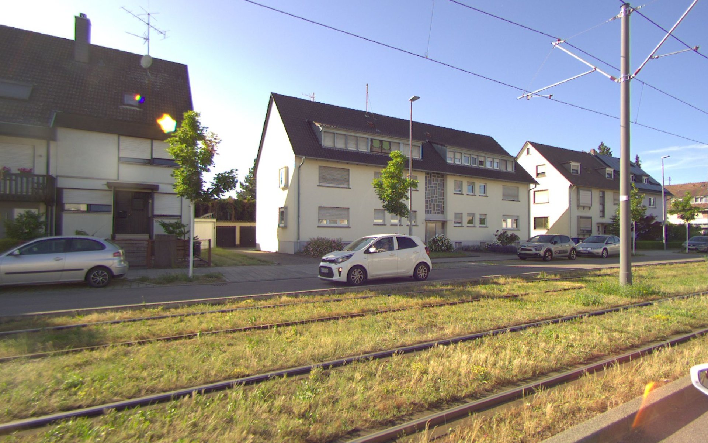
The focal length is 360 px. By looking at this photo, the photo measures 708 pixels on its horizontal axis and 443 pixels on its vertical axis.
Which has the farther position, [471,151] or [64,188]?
[471,151]

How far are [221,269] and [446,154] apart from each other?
72.6ft

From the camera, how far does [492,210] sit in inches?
1290

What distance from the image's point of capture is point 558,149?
44.5 m

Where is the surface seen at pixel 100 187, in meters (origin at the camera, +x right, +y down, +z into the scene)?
(-12.85, -1.76, 18.21)

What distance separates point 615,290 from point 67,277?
14.2m

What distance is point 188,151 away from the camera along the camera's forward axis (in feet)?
37.0

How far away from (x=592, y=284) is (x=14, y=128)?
22.6 m

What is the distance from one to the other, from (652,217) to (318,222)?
3812cm

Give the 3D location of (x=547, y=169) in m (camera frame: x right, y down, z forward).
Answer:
(21.03, -5.84, 40.14)

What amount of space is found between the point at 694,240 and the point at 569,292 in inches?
1317

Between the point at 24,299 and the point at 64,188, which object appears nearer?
the point at 24,299

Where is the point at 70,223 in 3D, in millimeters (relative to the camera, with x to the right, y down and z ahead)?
(-13882, -9, 17642)

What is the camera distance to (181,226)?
19.3m

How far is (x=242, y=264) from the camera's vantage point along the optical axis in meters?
15.7

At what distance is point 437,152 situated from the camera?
30.9 metres

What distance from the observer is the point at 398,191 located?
52.9ft

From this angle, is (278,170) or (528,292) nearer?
(528,292)

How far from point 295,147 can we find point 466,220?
16393 mm

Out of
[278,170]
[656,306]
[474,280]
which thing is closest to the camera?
[656,306]

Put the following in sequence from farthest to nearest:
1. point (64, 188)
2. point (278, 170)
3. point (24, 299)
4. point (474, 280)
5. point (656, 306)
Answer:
point (278, 170), point (64, 188), point (474, 280), point (24, 299), point (656, 306)

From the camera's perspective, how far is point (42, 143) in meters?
17.1

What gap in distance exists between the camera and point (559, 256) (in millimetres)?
22307
